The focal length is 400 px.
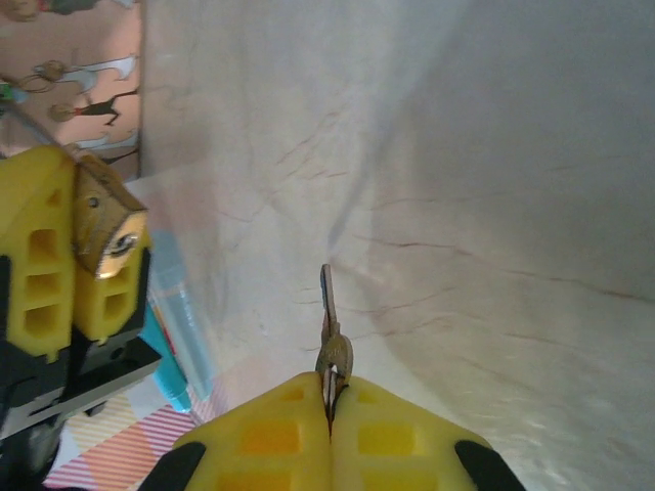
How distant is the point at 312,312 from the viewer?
0.126 metres

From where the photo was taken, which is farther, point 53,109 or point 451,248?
point 53,109

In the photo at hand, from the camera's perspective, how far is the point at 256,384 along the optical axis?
0.724 ft

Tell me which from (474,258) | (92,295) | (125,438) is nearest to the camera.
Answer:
(474,258)

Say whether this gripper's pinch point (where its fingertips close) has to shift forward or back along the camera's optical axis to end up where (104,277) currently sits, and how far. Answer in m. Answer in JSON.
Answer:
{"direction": "forward", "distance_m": 0.039}

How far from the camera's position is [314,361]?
0.460 ft

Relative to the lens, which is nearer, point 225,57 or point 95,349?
point 225,57

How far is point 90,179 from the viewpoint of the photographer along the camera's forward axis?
124 millimetres

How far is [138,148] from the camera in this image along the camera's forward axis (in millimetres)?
232

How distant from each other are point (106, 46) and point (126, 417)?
65.2 centimetres

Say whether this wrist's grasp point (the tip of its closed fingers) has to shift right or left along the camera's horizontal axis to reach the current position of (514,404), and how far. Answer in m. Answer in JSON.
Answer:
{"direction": "right", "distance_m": 0.033}

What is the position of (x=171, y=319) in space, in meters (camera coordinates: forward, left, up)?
(0.396, 0.150, -0.072)

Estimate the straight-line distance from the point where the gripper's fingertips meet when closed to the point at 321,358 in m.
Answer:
0.009

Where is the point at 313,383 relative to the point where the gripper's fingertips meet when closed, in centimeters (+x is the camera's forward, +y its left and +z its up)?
(-0.7, 0.3, 0.6)

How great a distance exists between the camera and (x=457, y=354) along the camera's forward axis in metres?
0.079

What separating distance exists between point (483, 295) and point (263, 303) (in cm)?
10.6

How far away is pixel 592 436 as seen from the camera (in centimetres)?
6.1

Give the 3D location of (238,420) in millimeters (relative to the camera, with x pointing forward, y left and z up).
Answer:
(70, 15, -31)

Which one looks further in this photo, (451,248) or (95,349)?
(95,349)

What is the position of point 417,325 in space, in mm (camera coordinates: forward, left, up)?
(86, -20, -17)

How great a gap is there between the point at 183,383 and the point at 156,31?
17.89 inches

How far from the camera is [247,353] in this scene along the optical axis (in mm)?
212

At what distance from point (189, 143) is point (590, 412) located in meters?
0.151

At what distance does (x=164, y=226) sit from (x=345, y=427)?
0.722ft

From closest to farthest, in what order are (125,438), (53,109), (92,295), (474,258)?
(474,258), (92,295), (53,109), (125,438)

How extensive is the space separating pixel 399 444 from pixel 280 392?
0.025 metres

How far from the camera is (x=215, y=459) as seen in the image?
0.195 ft
